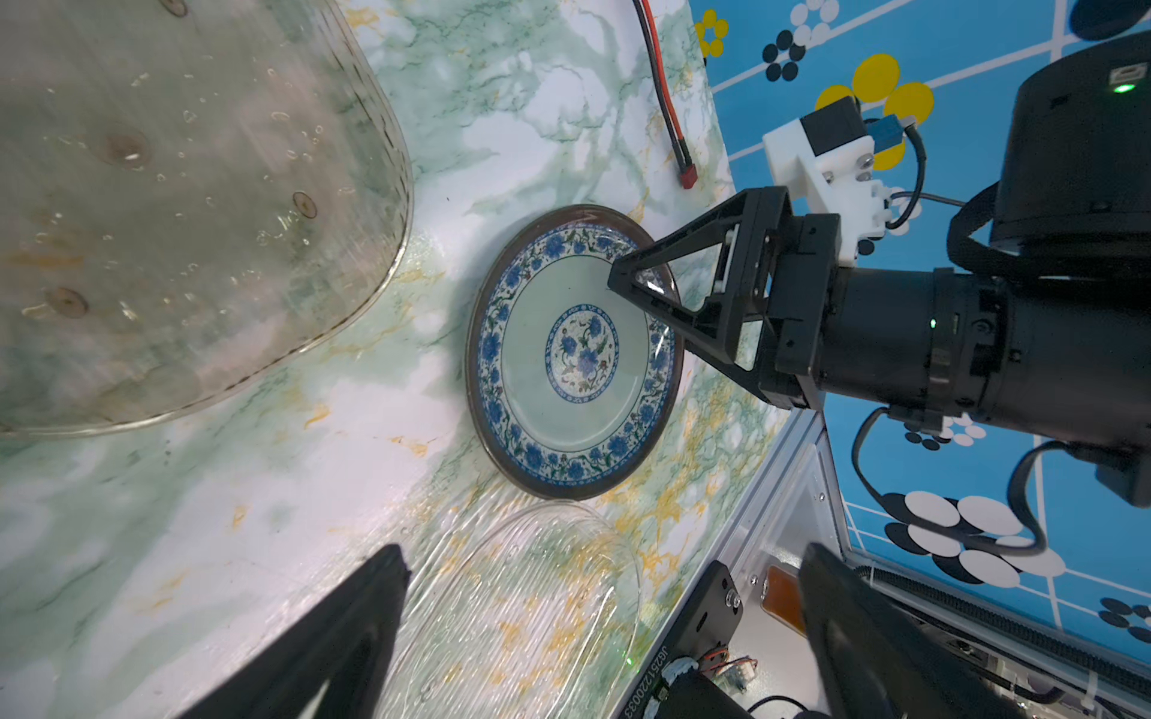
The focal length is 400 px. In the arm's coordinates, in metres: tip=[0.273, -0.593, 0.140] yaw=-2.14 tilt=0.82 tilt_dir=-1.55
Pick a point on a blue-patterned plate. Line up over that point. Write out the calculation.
Blue-patterned plate: at (573, 355)
Going straight down, the gripper lands at: (422, 446)
Offset right in the picture ~ 0.083 m
Offset up in the picture ~ 0.033 m
Picture right, in the arm's axes = (cos(yaw), sin(yaw)) = (cos(-2.14), sin(-2.14)) = (-0.539, -0.842)
Picture up, in the arm's axes = (-sin(yaw), cos(yaw)) = (0.842, -0.539)
Move = offset right * picture right + offset up * picture up = 0.083 * (-0.539, -0.842) + 0.033 * (0.842, -0.539) = (-0.017, -0.088) m
Goal = tip + move = (0.273, -0.593) + (-0.017, -0.088) = (0.256, -0.681) m
Length of the move = sqrt((-0.017)**2 + (-0.088)**2) = 0.090 m
Lined up to begin with (within 0.02 m)? 0.090 >= 0.02, so no
